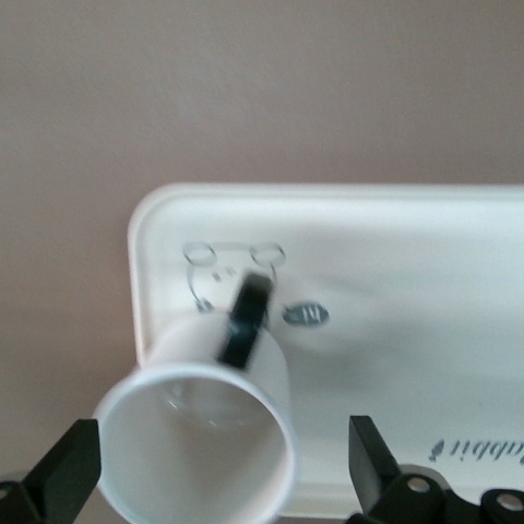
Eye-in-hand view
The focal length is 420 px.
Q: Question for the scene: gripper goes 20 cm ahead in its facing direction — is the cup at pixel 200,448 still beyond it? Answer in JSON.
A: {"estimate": false}
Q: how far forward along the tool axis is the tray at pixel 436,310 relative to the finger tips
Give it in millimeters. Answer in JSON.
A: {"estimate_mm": 97}
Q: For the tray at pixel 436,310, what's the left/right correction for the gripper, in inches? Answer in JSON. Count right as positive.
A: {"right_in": 4.8}
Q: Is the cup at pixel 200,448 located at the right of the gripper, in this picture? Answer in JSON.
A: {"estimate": false}
